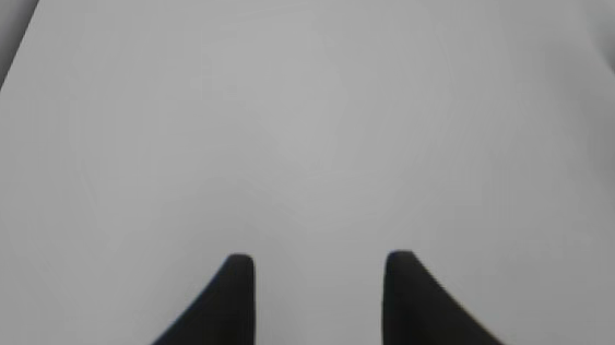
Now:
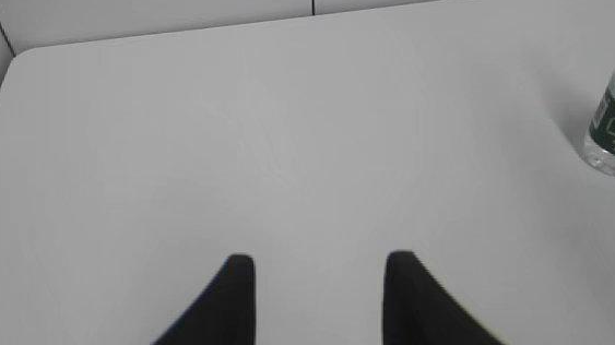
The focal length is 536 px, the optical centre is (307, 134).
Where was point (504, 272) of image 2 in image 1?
[538, 201]
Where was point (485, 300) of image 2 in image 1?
[517, 227]
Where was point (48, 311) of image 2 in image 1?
[81, 213]
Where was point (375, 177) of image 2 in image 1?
[409, 104]
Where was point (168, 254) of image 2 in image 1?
[198, 167]
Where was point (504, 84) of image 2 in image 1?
[551, 19]
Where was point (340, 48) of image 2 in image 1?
out of view
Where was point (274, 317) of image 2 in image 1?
[301, 230]
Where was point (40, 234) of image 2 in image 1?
[75, 142]
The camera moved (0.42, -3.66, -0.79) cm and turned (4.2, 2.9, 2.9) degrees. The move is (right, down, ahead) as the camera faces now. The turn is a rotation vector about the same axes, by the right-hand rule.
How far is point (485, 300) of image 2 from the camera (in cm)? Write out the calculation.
Match in image 1: (517, 227)
Lens distortion: small
Without the rotation = (517, 227) rotated by (-4.2, -2.9, -2.9) degrees = (494, 256)
Parallax in y = 256 - 300 = -44 px
Pixels from centre = 256 - 134 = 122 px
Depth = (focal length * move down - pixels from centre * move ahead) / parallax = (536 * (-3.66) - 122 * (-0.79)) / (-44) = (-1961.76 - (-96.38)) / (-44) = -1865.38 / (-44) = 42.4 cm
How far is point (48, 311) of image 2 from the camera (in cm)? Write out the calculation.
Match in image 1: (81, 213)
Lens distortion: small
Without the rotation = (81, 213) rotated by (-4.2, -2.9, -2.9) degrees = (50, 269)
Parallax in y = 269 - 311 = -42 px
Pixels from centre = 269 - 134 = 135 px
Depth = (focal length * move down - pixels from centre * move ahead) / parallax = (536 * (-3.66) - 135 * (-0.79)) / (-42) = (-1961.76 - (-106.65)) / (-42) = -1855.11 / (-42) = 44.2 cm
